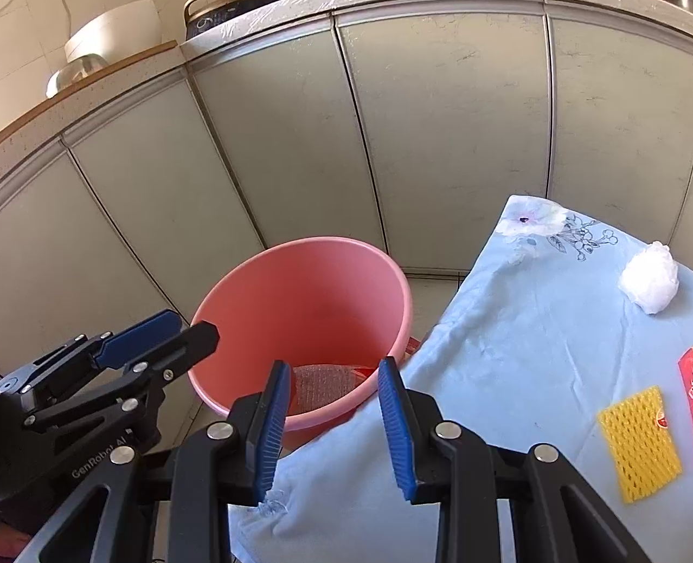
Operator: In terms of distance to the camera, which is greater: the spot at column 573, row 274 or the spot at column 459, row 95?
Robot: spot at column 459, row 95
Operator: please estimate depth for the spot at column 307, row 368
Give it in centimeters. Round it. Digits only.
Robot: 43
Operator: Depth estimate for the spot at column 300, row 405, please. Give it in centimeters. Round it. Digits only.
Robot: 41
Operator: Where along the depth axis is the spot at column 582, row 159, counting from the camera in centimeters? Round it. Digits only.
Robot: 53
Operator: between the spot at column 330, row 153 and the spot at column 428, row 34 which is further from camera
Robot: spot at column 330, row 153
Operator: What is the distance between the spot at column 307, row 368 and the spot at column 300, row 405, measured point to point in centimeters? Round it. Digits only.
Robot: 5
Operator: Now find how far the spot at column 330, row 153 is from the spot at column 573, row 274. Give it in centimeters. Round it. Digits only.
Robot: 59
